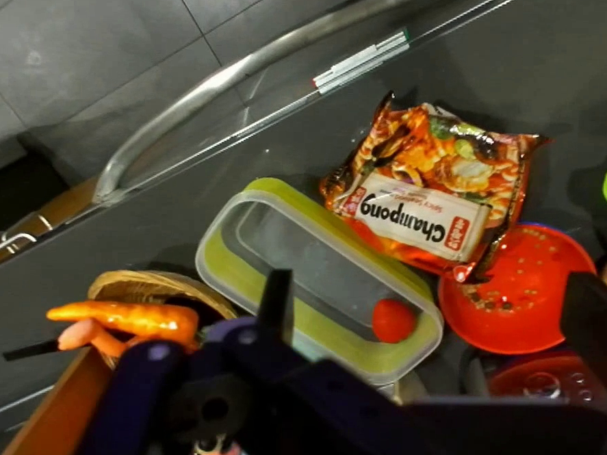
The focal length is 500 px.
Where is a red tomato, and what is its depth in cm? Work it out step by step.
Location: (393, 321)
Endpoints: (373, 315), (415, 329)
Apparent size = sqrt((415 - 373)^2 + (329 - 315)^2) = 44 px
Real size: about 4.4 cm
Distance from the camera = focal length * real size / apparent size = 500 * 4.4 / 44 = 50.0 cm
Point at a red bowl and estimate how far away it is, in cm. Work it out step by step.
Location: (532, 297)
Endpoints: (459, 336), (586, 252)
Apparent size = sqrt((586 - 459)^2 + (336 - 252)^2) = 152 px
Real size: about 13.6 cm
Distance from the camera = focal length * real size / apparent size = 500 * 13.6 / 152 = 44.7 cm
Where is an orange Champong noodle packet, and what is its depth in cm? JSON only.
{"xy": [432, 187], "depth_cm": 41.0}
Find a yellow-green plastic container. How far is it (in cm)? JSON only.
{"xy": [317, 263], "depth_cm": 52.8}
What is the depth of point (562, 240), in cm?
43.7
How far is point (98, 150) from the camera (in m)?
1.41
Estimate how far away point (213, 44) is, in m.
1.26
